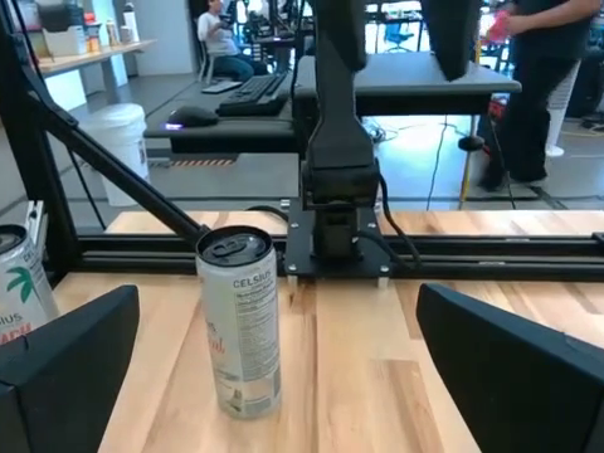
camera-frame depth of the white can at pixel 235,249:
29 cm
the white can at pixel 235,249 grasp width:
5 cm
